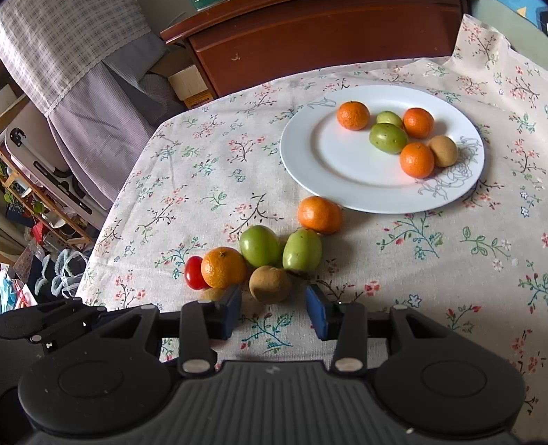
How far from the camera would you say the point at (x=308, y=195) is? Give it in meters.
~0.225 m
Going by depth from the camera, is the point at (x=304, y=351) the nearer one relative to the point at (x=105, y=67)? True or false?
true
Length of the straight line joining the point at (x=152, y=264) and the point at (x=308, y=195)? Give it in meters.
~0.165 m
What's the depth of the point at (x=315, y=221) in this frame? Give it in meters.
~0.181 m
